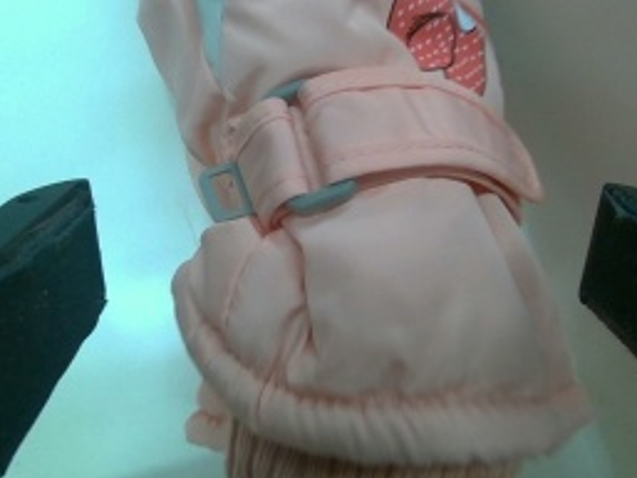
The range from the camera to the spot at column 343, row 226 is 9.5 centimetres.
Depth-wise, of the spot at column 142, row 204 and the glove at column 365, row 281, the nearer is the glove at column 365, row 281.
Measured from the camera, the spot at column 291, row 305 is 9.4 centimetres away.
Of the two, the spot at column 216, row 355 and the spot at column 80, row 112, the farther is the spot at column 80, row 112.
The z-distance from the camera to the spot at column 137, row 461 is 18.0 centimetres.
